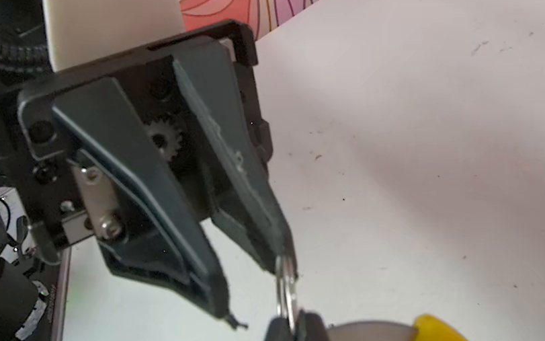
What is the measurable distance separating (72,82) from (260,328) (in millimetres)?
270

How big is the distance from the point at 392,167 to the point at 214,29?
268mm

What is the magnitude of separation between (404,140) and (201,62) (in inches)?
12.13

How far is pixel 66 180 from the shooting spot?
0.178 m

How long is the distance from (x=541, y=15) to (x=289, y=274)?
0.462 metres

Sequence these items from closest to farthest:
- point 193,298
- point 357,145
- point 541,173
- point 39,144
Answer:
point 193,298, point 39,144, point 541,173, point 357,145

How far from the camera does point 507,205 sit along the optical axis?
337 millimetres

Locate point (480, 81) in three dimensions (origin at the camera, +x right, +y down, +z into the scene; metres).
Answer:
(0.203, -0.082, 0.426)

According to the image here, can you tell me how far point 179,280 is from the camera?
0.445 feet

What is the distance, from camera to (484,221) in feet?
1.113

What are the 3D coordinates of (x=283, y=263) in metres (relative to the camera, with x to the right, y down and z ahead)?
(0.003, 0.020, 0.117)

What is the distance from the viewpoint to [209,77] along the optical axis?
150 mm

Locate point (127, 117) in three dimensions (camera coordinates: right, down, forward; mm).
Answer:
(-44, -16, 140)

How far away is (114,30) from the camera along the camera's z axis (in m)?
0.161

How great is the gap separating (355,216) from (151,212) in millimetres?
292

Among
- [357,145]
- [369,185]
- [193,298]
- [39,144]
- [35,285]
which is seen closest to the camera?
[193,298]

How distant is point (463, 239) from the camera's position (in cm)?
33.9

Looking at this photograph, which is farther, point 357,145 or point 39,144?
point 357,145

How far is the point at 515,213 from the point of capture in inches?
13.02

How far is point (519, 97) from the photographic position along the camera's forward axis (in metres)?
0.392

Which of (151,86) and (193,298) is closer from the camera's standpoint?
(193,298)

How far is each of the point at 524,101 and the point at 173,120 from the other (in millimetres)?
339
